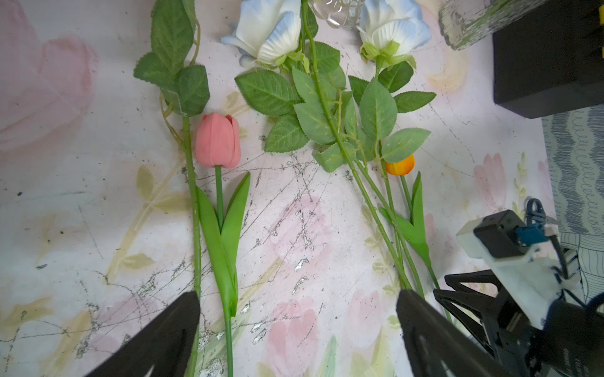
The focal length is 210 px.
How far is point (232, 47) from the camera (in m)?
0.210
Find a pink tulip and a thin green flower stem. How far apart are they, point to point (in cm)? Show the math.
Pink tulip: pixel (217, 143), depth ≈ 16.7 cm
Thin green flower stem: pixel (315, 72), depth ≈ 21.9 cm
Gap across the image ≈ 11.3 cm
Depth gap = 21.9 − 16.7 = 5.2 cm
Straight-line distance = √(gap across the image² + depth gap²) = √(11.3² + 5.2²) = 12.4 cm
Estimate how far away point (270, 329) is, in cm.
20.9
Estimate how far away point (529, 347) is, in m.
0.197
